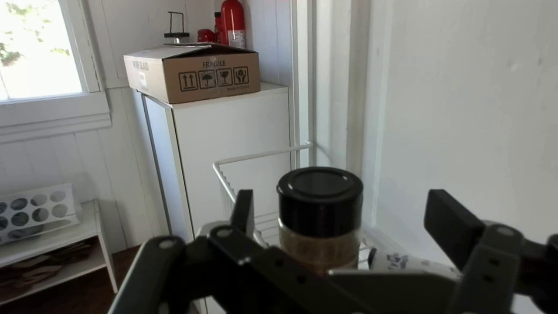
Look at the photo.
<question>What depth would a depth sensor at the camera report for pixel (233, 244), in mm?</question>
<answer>106 millimeters</answer>
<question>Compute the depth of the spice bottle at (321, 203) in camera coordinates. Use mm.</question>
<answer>152 millimeters</answer>
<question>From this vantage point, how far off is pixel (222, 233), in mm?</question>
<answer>113 millimeters</answer>
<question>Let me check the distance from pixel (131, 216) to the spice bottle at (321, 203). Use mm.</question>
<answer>1439 millimeters</answer>
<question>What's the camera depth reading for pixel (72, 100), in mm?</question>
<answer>1174 millimeters</answer>
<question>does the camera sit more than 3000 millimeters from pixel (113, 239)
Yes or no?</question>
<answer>no</answer>
